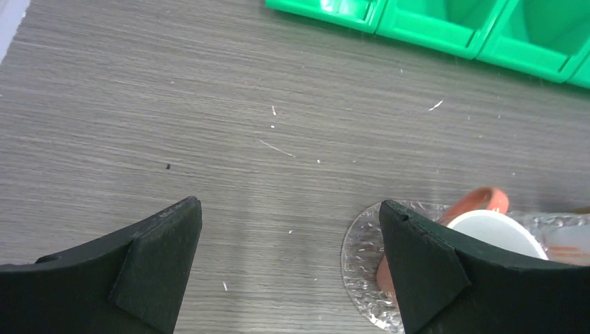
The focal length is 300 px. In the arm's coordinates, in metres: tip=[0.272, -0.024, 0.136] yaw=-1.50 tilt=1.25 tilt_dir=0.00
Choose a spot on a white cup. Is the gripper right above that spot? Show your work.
White cup: pixel (484, 224)
Going straight down, the gripper lands at: (264, 238)
Offset right in the image ≈ 0.129 m
Offset up in the image ≈ -0.002 m
Image right, in the arm's axes = (cos(yaw), sin(yaw)) = (cos(-1.50), sin(-1.50)) = (0.071, -0.997)
Image up, in the arm's axes = (-sin(yaw), cos(yaw)) = (0.997, 0.071)
Move = offset right × image right + offset up × image up = 0.129 × (0.071, -0.997) + (-0.002) × (0.997, 0.071) = (0.007, -0.129) m
Goal = tip + move = (0.272, -0.024) + (0.007, -0.129) = (0.279, -0.153) m
Length of the move = √(0.007² + (-0.129)²) = 0.129 m
Lined up (within 0.02 m)? 0.129 ≥ 0.02, so no
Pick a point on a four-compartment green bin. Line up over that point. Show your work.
Four-compartment green bin: pixel (525, 35)
Going straight down, the gripper lands at: (264, 238)
Offset right in the image ≈ 0.304 m
Offset up in the image ≈ 0.243 m
Image right, in the arm's axes = (cos(yaw), sin(yaw)) = (cos(-1.50), sin(-1.50)) = (0.071, -0.997)
Image up, in the arm's axes = (-sin(yaw), cos(yaw)) = (0.997, 0.071)
Move = offset right × image right + offset up × image up = 0.304 × (0.071, -0.997) + 0.243 × (0.997, 0.071) = (0.264, -0.286) m
Goal = tip + move = (0.272, -0.024) + (0.264, -0.286) = (0.536, -0.310) m
Length of the move = √(0.264² + (-0.286)²) = 0.389 m
Lined up to begin with (within 0.02 m)? 0.389 ≥ 0.02, so no
